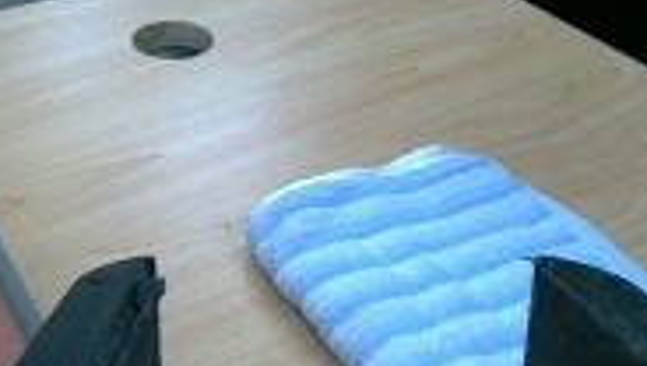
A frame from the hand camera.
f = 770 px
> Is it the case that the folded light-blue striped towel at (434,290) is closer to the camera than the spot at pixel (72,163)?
yes
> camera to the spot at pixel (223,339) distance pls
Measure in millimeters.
289 mm
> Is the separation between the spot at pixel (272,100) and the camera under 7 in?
no
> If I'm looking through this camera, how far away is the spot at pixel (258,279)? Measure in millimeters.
316 mm
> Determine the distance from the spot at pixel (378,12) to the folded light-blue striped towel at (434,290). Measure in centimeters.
27.8 cm
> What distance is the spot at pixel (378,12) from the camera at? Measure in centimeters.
52.7 cm
